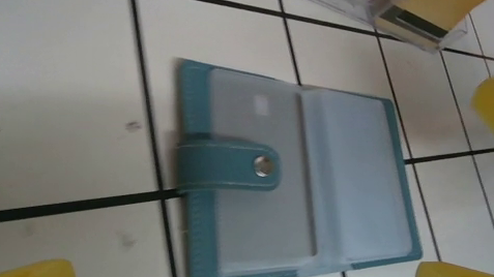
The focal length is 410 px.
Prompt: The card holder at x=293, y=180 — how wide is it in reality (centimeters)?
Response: Approximately 9.8 centimeters

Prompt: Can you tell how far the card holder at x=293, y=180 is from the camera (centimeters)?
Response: Approximately 20.3 centimeters

